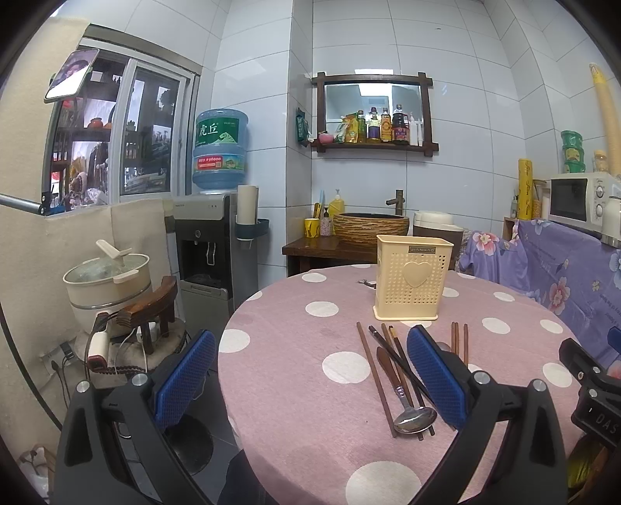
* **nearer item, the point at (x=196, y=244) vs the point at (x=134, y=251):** point at (x=134, y=251)
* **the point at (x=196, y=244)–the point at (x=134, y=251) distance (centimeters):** 30.7
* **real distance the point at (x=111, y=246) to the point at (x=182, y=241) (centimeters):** 54.2
